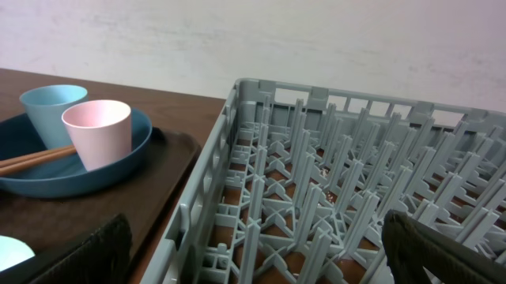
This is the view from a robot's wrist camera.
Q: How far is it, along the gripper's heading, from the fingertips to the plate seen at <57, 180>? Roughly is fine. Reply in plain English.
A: Close to 153 millimeters.
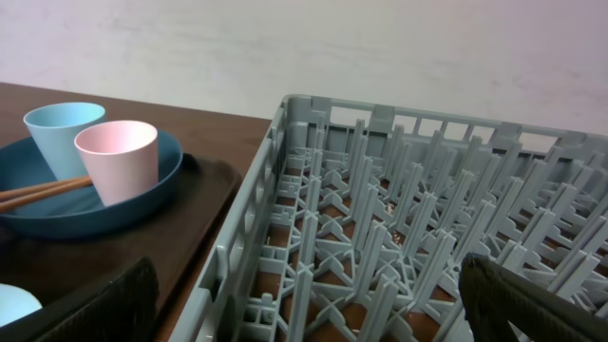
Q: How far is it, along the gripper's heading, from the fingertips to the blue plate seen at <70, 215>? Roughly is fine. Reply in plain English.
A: Close to 153 millimeters.
